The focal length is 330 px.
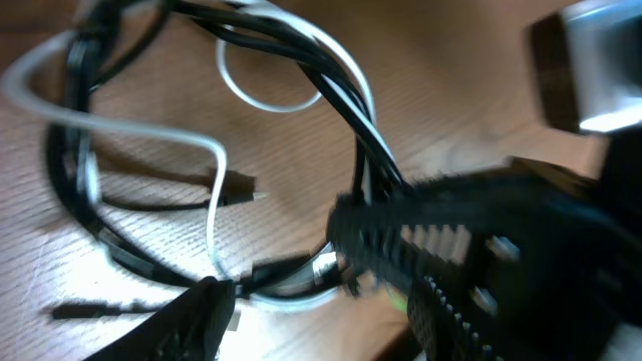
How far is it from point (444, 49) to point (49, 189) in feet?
1.063

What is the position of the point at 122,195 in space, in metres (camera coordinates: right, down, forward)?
(-0.111, 0.008, 0.179)

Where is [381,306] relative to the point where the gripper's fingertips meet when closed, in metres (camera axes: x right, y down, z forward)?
(0.064, 0.103, 0.258)

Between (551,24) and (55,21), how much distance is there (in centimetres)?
19.9

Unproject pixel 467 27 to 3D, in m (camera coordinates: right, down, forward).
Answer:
(0.146, -0.156, 0.328)

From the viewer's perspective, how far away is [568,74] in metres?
0.099

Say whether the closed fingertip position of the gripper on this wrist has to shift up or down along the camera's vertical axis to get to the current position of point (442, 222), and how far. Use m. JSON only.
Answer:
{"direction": "up", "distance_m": 0.020}

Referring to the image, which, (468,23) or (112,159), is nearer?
(112,159)

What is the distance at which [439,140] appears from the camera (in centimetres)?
34.5

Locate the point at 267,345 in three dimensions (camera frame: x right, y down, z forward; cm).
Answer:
(-4.7, 13.6, 26.9)

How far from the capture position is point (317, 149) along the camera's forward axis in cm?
25.1

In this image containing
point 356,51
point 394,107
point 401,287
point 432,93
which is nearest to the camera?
point 401,287

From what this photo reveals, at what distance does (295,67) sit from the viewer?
0.223m

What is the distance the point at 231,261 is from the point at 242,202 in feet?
0.142

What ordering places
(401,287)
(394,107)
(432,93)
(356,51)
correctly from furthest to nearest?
(432,93) > (394,107) > (356,51) > (401,287)

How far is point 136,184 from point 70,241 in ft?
0.141

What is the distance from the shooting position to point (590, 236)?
91 millimetres

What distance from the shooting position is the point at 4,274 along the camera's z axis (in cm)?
15.7

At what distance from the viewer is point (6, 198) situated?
15.0 cm

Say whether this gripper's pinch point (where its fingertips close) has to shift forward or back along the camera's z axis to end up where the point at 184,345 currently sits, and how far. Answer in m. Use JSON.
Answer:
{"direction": "back", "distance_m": 0.019}

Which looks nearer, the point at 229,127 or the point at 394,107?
the point at 229,127

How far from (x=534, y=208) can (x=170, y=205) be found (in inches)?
7.25

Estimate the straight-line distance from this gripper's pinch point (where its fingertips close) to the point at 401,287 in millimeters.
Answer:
41

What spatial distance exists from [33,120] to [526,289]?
21.2 centimetres

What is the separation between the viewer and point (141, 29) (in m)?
0.166

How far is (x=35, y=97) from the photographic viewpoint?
0.148 metres
